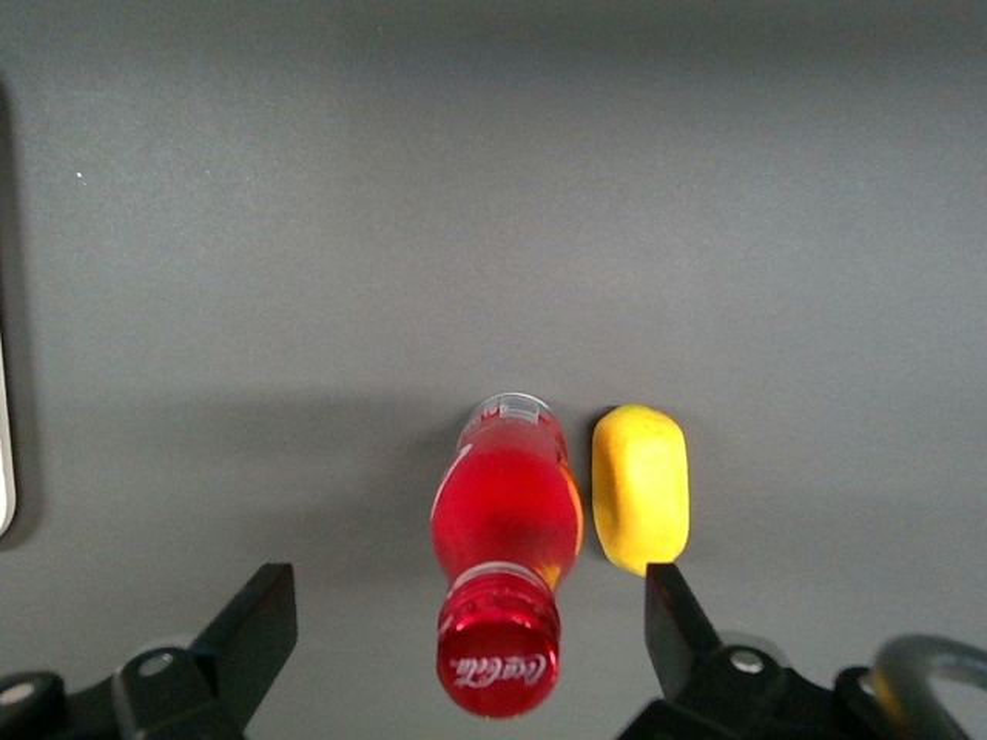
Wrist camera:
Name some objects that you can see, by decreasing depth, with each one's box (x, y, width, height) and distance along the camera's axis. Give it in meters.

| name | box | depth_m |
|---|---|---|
| yellow soap bar | [592, 405, 97, 170] | 0.263 |
| red Coca-Cola bottle | [432, 393, 151, 324] | 0.164 |

